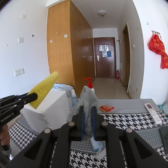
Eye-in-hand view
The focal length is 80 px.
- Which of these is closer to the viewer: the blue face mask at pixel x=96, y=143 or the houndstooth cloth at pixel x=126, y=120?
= blue face mask
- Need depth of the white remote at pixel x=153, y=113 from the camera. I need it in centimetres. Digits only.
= 29.1
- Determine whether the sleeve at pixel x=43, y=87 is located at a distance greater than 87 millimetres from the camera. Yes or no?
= Yes
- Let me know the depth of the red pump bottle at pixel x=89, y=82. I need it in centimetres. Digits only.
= 39.7
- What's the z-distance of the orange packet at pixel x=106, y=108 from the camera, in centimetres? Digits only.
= 42.1
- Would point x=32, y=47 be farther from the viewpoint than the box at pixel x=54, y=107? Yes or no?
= Yes
